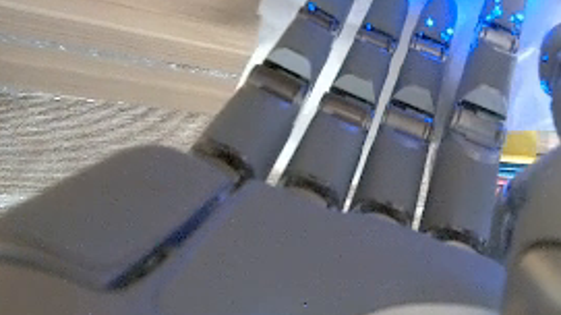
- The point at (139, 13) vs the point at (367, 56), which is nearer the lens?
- the point at (367, 56)
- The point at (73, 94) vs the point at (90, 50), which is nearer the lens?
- the point at (90, 50)
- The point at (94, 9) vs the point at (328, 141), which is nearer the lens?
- the point at (328, 141)
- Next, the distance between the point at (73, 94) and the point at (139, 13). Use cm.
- ~36.3 centimetres
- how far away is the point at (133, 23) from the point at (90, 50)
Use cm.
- ~9.8 centimetres
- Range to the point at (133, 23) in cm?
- ~28.7 centimetres
